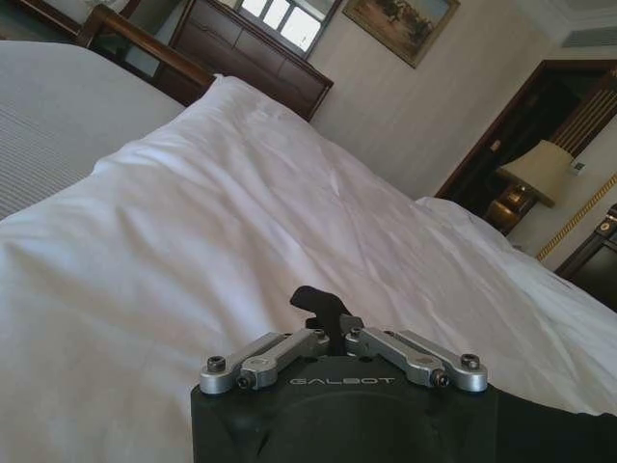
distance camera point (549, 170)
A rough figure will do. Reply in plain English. Point (549, 170) appears at a camera distance of 238 centimeters.
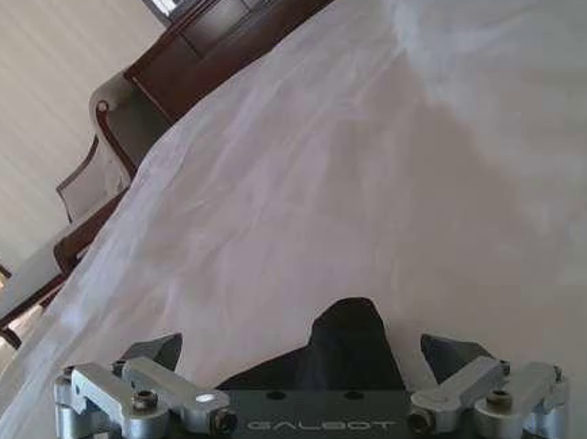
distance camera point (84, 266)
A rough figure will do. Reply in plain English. Point (84, 266) appears at a camera distance of 89 centimeters.
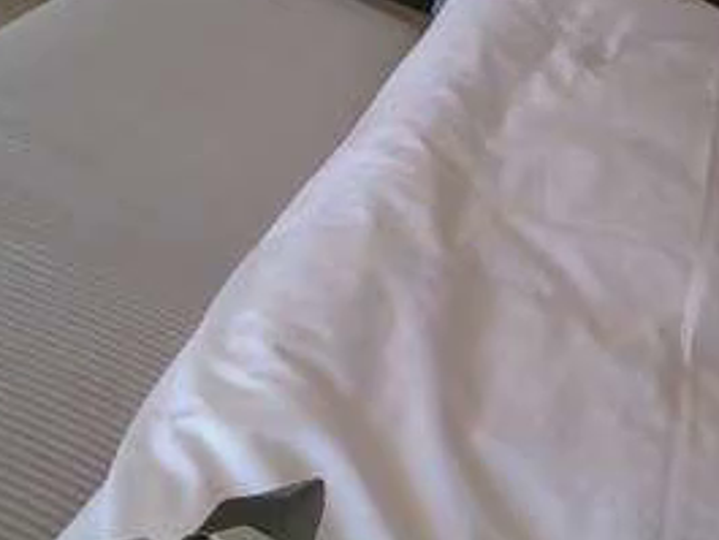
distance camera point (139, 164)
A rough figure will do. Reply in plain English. Point (139, 164) appears at a camera distance of 114 centimeters.
